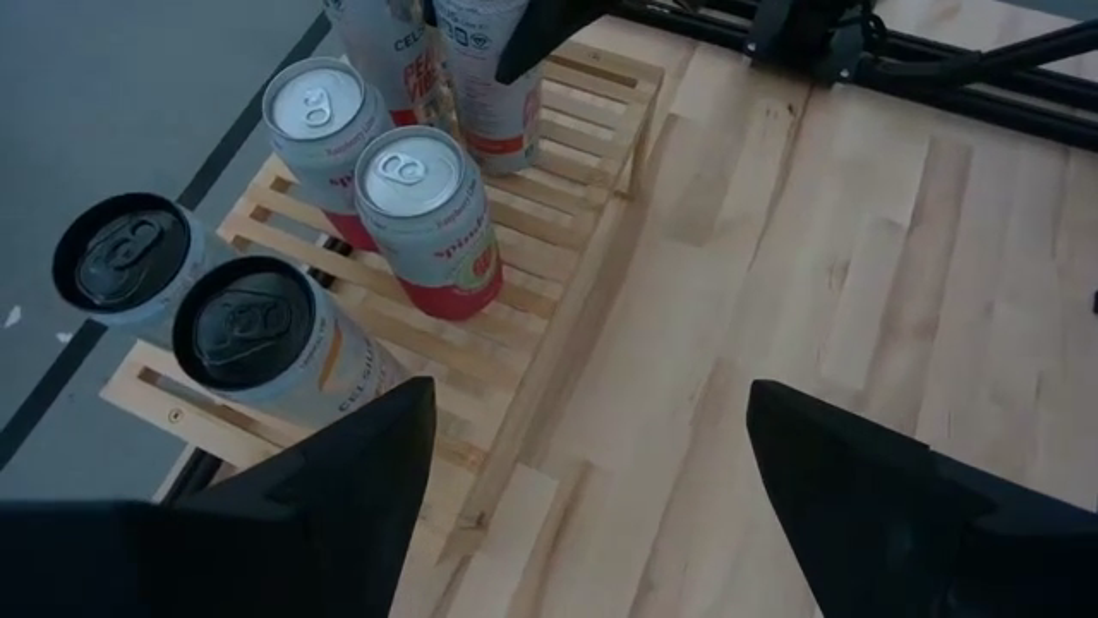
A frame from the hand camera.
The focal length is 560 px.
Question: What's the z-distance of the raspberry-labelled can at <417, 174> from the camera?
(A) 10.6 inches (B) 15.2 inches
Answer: (A)

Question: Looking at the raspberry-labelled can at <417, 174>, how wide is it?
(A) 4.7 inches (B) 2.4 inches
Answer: (B)

